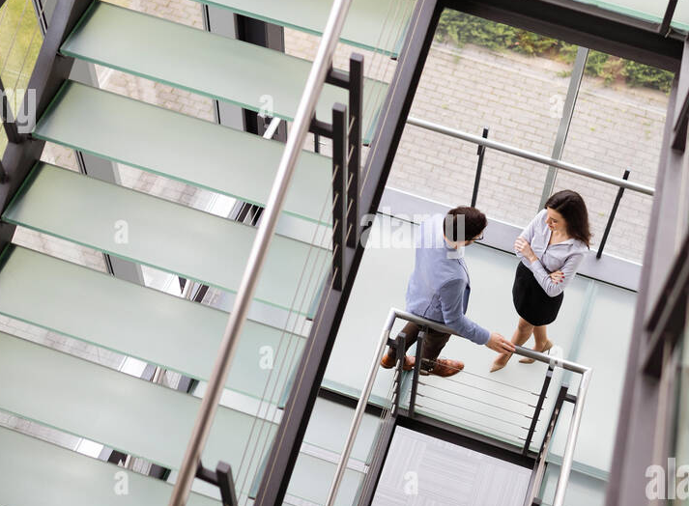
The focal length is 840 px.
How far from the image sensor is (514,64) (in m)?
4.90

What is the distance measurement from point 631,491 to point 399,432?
4.14 metres

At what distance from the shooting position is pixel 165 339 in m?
2.94

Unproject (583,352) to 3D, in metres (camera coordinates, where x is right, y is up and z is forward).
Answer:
(1.37, -0.58, 4.72)

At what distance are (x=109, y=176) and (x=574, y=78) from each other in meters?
2.50

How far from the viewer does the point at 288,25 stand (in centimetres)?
310

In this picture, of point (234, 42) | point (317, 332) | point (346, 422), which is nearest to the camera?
point (317, 332)

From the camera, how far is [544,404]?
4.61 metres

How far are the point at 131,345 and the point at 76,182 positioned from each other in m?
0.67

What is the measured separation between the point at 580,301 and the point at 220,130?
8.74 feet

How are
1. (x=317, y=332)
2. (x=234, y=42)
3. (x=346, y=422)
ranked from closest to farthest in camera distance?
(x=317, y=332), (x=234, y=42), (x=346, y=422)

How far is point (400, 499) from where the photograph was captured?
538cm

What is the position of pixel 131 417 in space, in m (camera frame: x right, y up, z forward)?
(-0.73, -0.57, 2.96)

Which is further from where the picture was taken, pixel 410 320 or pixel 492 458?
pixel 492 458

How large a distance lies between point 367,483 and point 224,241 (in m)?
2.04

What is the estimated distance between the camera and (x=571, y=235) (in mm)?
3618

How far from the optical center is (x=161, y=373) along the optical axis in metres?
4.71

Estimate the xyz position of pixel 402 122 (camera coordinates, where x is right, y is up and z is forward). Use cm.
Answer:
(21, 47, 306)

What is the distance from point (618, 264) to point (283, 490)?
9.98ft

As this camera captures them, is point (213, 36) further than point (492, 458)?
No

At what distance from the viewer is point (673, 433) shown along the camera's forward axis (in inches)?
57.0

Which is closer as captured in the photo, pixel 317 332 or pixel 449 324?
pixel 317 332

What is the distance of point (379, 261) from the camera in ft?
16.8
